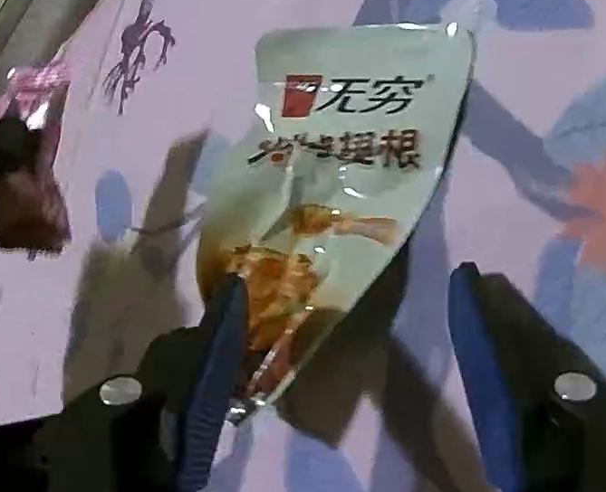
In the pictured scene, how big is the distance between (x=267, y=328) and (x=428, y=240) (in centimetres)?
5.0

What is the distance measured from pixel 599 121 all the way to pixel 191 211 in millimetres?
158

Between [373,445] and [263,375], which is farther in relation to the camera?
[263,375]

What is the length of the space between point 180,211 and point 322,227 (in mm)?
93

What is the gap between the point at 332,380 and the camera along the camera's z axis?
0.474 feet

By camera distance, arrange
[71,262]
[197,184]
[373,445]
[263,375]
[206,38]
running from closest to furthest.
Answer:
1. [373,445]
2. [263,375]
3. [197,184]
4. [206,38]
5. [71,262]

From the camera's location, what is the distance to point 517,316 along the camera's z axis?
0.314 ft

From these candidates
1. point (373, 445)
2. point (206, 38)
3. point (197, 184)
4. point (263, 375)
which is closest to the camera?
point (373, 445)

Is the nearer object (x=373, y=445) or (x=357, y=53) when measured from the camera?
(x=373, y=445)

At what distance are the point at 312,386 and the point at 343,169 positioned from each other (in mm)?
61

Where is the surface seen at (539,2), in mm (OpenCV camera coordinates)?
(59, -60, 120)

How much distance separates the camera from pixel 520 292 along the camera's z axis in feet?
0.363

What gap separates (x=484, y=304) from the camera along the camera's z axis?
100 millimetres

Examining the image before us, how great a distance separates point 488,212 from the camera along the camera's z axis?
120mm

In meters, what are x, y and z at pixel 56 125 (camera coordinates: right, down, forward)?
(-0.101, -0.046, 0.208)

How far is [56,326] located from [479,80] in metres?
0.279

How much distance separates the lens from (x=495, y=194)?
0.120 meters

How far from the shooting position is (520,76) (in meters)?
0.120

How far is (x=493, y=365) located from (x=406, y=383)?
43mm

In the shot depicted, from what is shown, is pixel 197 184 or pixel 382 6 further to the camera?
pixel 197 184

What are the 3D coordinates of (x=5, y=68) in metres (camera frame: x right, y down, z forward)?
(-0.455, -0.247, 0.721)

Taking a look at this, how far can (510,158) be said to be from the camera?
4.67 inches

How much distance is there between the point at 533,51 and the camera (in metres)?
0.119
